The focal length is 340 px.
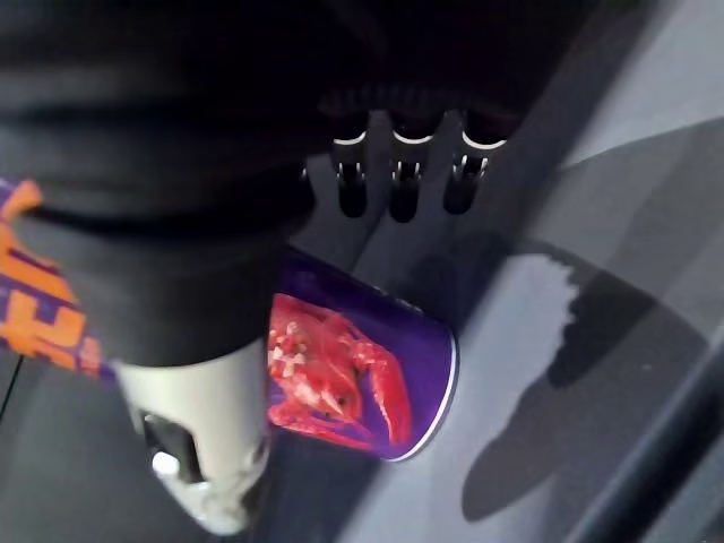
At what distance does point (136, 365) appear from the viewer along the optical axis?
6.3 centimetres

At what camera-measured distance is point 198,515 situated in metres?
0.086

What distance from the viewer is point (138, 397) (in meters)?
0.068

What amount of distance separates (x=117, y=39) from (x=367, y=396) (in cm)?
13.0

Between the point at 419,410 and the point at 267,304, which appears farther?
the point at 419,410

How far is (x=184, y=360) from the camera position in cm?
6.3

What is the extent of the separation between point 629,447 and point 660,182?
8.3cm

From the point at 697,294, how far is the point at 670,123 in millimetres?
62

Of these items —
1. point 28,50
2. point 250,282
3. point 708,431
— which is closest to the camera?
point 28,50

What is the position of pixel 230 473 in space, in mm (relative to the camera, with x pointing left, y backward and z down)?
(29, -81, 45)

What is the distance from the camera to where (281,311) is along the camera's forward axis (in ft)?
0.407

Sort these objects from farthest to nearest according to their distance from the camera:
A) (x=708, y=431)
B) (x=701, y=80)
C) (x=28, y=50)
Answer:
1. (x=701, y=80)
2. (x=708, y=431)
3. (x=28, y=50)

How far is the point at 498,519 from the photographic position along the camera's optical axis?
0.122 meters

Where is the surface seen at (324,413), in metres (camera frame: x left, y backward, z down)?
(0.012, -0.134, 0.051)

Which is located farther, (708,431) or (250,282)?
(708,431)

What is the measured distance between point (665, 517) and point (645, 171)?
0.344 ft

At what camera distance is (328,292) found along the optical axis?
0.442 feet

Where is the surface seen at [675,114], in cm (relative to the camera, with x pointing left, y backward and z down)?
(-10.8, -11.2, -5.7)

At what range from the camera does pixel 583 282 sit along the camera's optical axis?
0.121m

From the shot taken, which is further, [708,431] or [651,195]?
[651,195]

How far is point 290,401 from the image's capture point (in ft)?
0.423

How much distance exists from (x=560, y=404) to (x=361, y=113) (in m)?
0.114

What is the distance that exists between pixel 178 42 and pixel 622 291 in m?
0.131
